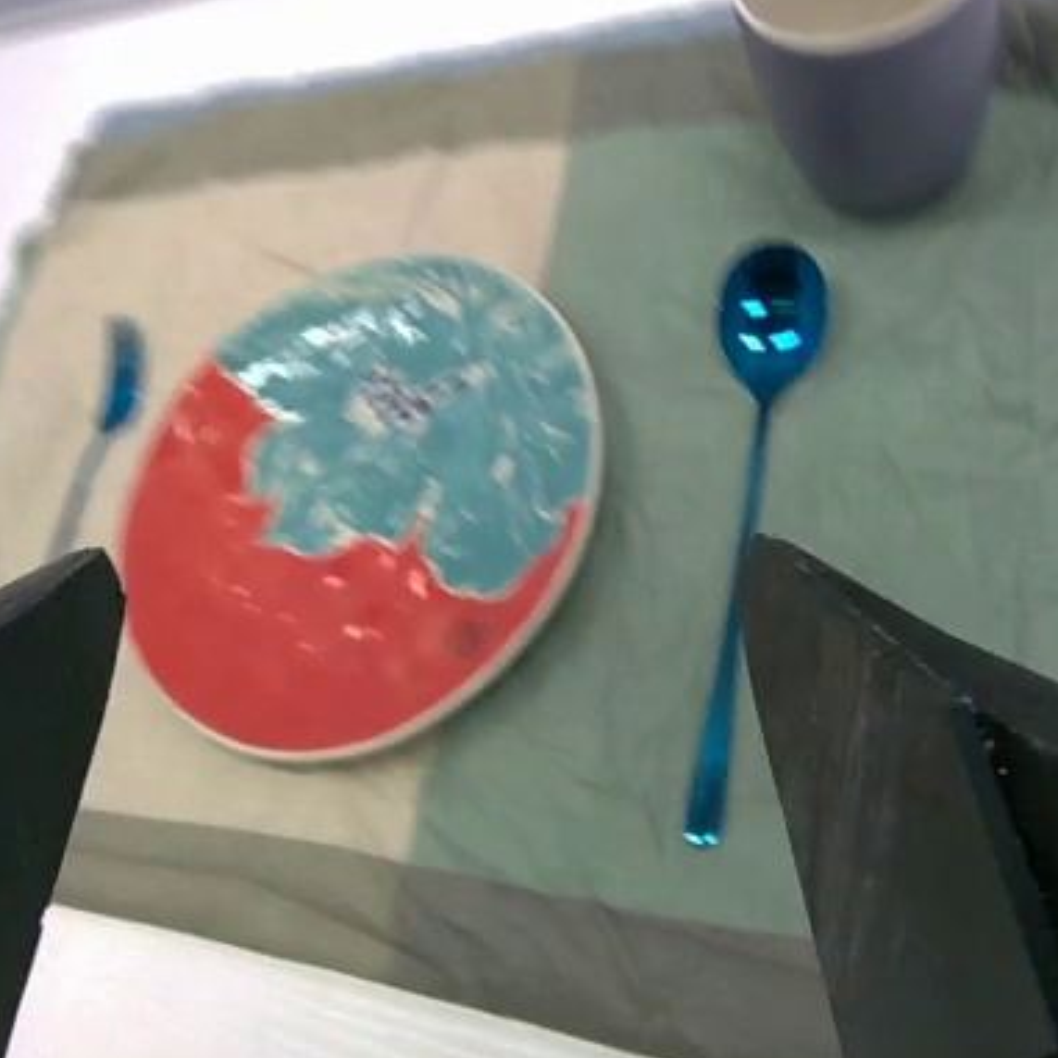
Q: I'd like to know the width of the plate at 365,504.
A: Approximately 20.6cm
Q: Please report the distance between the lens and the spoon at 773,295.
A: Approximately 38.5cm
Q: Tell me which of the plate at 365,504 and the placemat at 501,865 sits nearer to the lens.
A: The placemat
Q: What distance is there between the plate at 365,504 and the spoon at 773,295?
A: Approximately 17.4cm
